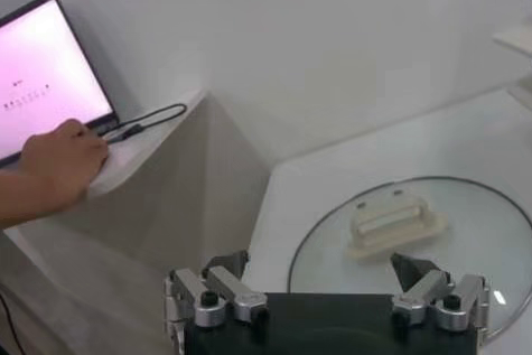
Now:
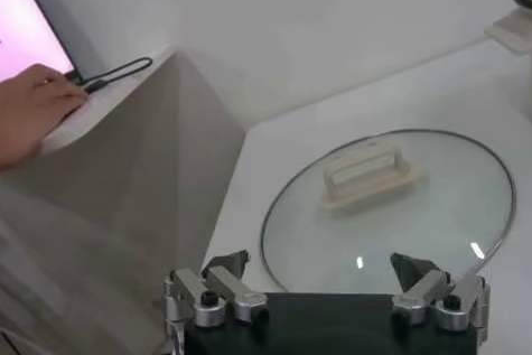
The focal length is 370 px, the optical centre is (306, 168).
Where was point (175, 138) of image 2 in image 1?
[202, 175]
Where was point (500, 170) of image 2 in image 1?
[524, 224]
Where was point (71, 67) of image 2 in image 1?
[109, 110]
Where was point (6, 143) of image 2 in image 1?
[56, 191]
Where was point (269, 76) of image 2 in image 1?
[294, 118]
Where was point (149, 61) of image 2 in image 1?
[183, 107]
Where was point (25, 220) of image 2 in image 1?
[56, 249]
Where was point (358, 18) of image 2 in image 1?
[381, 65]
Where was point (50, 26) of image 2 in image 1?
[93, 72]
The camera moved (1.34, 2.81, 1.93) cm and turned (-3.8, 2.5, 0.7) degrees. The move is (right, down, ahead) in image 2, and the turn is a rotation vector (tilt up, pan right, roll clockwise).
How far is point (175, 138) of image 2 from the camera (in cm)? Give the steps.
Same point in image 1: (202, 175)
Lens distortion: small
With the camera's turn undone = (202, 175) rotated by (3.8, -2.5, -0.7) degrees = (184, 152)
Shift in y = 152 − 138 = 14 px
Pixels from centre = 152 − 168 = -16 px
Depth = (focal length × move down − pixels from centre × move ahead) / shift = (370 × 2.81 − (-16) × 1.93) / 14 = (1039.7 − (-30.88)) / 14 = 1070.58 / 14 = 76.5 cm
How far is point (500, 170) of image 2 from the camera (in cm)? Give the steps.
Same point in image 1: (524, 224)
Lens distortion: small
With the camera's turn undone = (524, 224) rotated by (3.8, -2.5, -0.7) degrees = (502, 196)
Shift in y = 196 − 170 = 26 px
Pixels from centre = 196 − 168 = 28 px
Depth = (focal length × move down − pixels from centre × move ahead) / shift = (370 × 2.81 − 28 × 1.93) / 26 = (1039.7 − 54.04) / 26 = 985.66 / 26 = 37.9 cm
